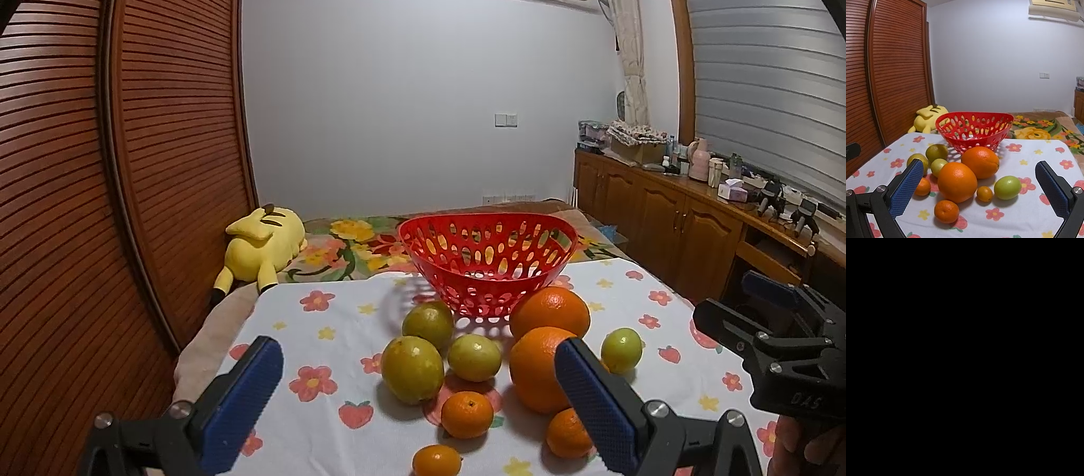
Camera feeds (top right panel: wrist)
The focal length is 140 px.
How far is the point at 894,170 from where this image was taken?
1.165 ft

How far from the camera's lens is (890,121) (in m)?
0.932

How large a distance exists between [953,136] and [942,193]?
262mm

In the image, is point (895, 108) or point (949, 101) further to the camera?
point (949, 101)

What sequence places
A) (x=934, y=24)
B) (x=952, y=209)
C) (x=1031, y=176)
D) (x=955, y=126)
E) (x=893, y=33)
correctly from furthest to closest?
(x=934, y=24), (x=893, y=33), (x=955, y=126), (x=1031, y=176), (x=952, y=209)

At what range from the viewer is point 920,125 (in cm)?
113.0

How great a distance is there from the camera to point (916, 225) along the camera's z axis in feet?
0.626

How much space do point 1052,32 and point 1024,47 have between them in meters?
0.594

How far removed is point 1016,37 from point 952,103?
1.637 meters

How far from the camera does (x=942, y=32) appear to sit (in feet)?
6.849

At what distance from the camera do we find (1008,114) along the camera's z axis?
17.17 inches

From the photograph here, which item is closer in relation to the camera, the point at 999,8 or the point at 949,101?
the point at 999,8

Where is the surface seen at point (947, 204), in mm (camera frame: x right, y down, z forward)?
(-33, 148, 204)

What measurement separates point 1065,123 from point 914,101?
1517 mm

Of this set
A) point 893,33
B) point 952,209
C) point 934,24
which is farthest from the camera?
point 934,24

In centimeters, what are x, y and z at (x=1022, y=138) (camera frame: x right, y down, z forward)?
(45.4, 15.3, 100.4)

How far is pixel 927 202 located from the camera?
0.815 ft

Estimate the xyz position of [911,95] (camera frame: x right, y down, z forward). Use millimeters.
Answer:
(-502, -218, 1172)

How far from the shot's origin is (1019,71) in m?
1.957

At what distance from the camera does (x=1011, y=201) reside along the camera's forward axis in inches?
9.00

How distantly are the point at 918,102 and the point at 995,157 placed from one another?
3.772 ft

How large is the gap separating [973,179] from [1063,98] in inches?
92.66

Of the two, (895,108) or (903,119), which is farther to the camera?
(903,119)
